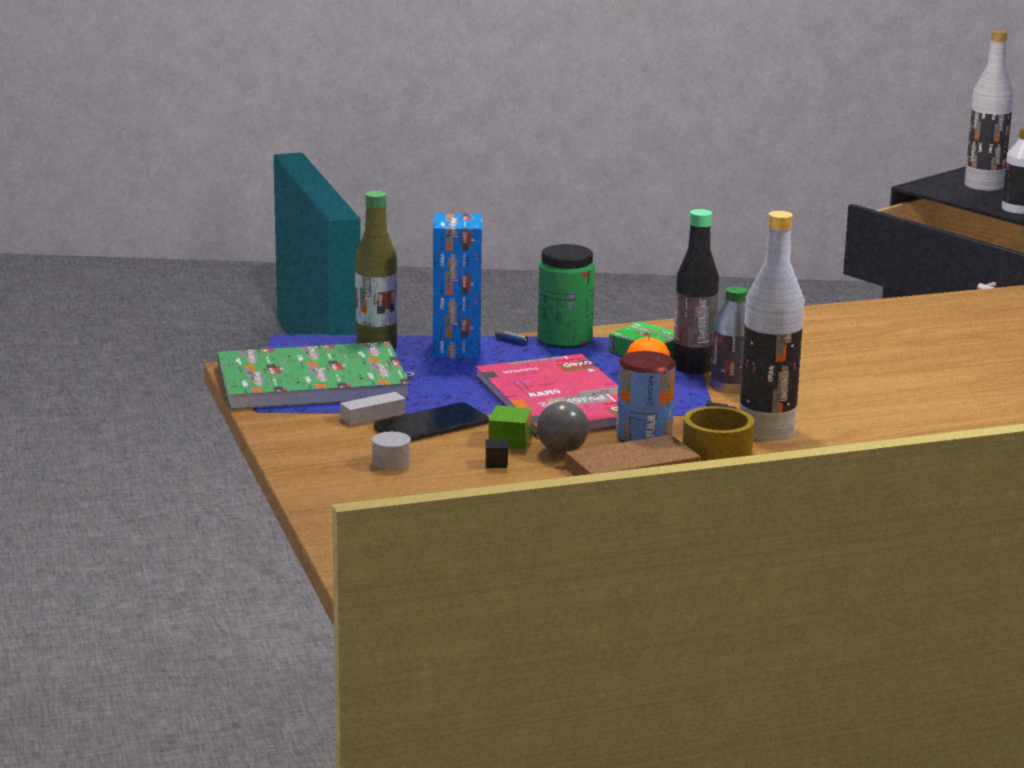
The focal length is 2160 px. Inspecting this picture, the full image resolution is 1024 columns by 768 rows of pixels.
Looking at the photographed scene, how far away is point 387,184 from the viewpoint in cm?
595.3

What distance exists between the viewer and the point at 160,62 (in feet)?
19.235

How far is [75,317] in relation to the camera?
5597 mm

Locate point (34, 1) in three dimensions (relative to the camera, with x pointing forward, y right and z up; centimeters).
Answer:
(582.0, -128.8, 103.2)

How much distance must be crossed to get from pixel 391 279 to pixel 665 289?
284.2 cm

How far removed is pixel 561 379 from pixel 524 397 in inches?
3.45

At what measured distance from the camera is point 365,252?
3.093m

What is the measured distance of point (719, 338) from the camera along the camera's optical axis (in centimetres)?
299.2

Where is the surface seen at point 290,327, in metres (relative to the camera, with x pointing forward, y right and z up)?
(5.441, -0.559, 0.142)

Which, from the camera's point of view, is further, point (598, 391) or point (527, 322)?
point (527, 322)

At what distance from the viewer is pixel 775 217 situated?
2.769 metres

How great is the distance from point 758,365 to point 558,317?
0.420 meters

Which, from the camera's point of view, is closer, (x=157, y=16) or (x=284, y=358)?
(x=284, y=358)

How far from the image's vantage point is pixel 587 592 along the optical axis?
2.415 metres

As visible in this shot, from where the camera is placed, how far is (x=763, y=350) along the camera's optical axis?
281.2 centimetres

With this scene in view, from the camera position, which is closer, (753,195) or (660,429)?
(660,429)

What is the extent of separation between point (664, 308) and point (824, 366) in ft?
8.622
